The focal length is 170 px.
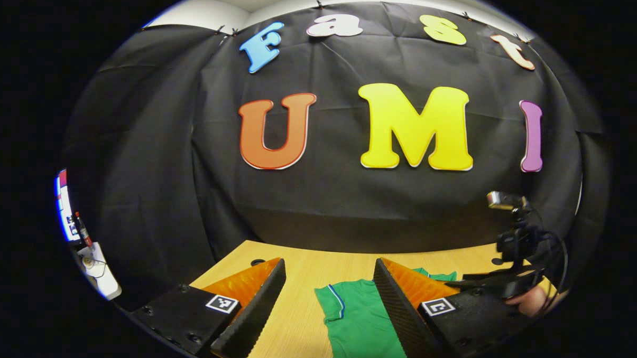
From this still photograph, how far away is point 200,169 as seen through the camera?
53.5 centimetres

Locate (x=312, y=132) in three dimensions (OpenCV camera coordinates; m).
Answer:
(-0.018, -0.147, 0.458)

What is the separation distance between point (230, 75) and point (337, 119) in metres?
0.458

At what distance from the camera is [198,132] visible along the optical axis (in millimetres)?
509

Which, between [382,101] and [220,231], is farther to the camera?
[220,231]

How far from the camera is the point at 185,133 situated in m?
0.499

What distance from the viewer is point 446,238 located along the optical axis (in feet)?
1.472

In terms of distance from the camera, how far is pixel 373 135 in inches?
16.98

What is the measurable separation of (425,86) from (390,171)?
33.7 centimetres

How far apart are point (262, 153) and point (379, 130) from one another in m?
0.350

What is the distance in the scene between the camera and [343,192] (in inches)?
18.61

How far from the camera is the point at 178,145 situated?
491mm

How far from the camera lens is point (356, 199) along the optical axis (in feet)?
1.543

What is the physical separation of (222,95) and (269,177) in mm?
394

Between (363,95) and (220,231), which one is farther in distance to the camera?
(220,231)

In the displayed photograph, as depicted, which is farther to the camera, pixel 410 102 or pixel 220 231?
pixel 220 231

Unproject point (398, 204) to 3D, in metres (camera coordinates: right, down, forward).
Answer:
(0.237, 0.085, 0.453)

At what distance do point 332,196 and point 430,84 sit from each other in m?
0.522

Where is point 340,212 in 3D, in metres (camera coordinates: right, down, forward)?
(0.064, 0.112, 0.484)

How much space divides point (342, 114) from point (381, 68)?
22.2 centimetres

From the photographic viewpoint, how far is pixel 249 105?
468 mm
